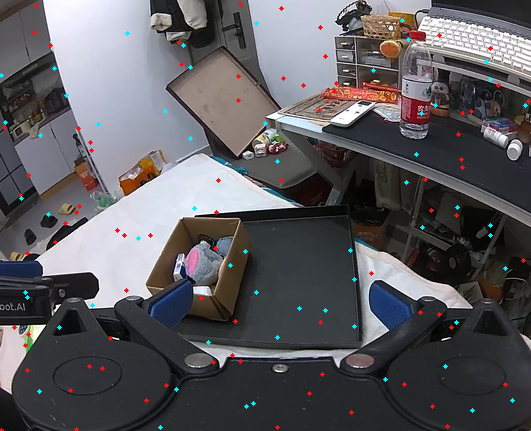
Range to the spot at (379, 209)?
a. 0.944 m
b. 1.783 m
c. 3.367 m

a

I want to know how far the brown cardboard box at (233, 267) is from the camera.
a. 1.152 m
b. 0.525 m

b

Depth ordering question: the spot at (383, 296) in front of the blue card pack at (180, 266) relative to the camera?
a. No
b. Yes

b

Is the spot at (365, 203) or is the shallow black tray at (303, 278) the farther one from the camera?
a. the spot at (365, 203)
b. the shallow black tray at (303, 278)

a

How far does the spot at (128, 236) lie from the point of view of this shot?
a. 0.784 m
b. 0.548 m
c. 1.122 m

a

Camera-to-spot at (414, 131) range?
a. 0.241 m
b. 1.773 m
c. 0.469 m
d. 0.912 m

c

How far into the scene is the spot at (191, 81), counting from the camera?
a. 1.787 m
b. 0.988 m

b

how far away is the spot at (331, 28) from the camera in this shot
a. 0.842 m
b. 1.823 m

a

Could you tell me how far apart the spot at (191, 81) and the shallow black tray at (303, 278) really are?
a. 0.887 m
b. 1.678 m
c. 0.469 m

a

